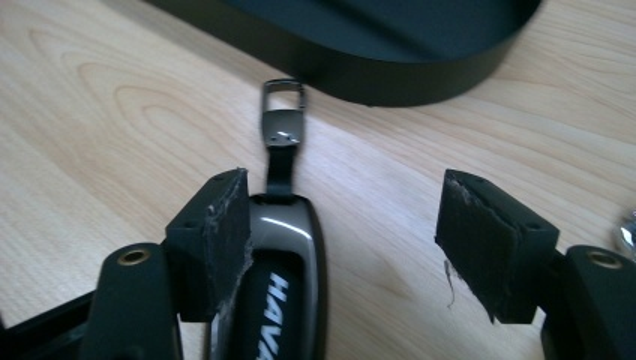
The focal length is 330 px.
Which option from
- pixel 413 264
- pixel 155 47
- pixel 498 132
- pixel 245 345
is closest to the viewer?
pixel 245 345

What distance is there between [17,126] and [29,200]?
44mm

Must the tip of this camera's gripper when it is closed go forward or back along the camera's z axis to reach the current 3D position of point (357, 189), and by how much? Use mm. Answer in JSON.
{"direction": "forward", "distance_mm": 30}

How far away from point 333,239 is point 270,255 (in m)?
0.028

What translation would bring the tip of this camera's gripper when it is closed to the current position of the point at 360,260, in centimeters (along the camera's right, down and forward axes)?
(0.8, 2.5, 1.7)

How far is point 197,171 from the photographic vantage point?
0.481 feet

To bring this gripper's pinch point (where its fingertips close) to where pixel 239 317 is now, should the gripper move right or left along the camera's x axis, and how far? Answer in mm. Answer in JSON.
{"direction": "left", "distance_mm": 35}

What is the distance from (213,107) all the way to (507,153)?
14.2 cm

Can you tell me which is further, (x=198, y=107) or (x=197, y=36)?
(x=197, y=36)

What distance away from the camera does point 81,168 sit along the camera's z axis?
14.8 centimetres

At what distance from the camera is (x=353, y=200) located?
14.1 centimetres

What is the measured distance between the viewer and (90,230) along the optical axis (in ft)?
0.443

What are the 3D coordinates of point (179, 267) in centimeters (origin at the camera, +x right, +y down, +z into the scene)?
(-2.9, 1.8, 6.7)

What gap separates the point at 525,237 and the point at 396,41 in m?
0.143

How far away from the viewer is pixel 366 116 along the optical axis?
0.160 m

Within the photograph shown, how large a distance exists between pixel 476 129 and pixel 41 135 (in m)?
0.209

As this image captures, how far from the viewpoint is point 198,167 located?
0.148m

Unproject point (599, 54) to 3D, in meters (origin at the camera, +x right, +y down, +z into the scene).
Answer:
(0.154, -0.068, 0.177)

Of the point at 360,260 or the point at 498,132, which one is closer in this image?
the point at 360,260

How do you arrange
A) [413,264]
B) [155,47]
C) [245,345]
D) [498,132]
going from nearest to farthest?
[245,345]
[413,264]
[498,132]
[155,47]

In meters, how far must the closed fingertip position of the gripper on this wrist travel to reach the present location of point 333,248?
0.028

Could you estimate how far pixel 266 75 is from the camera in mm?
171

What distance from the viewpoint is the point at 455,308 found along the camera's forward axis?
12.1 cm

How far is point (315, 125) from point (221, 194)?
8.6 centimetres

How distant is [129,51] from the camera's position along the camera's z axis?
180 mm

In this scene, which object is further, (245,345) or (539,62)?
(539,62)

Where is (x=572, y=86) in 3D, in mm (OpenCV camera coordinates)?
(132, -49, 168)
